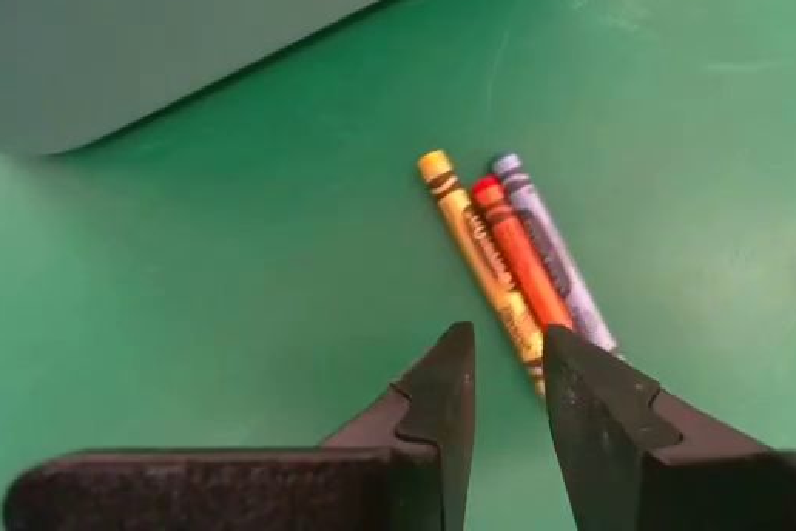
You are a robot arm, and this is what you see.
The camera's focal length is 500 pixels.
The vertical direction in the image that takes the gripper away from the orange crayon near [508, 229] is down.
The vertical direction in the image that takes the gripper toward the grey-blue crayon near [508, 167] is up.
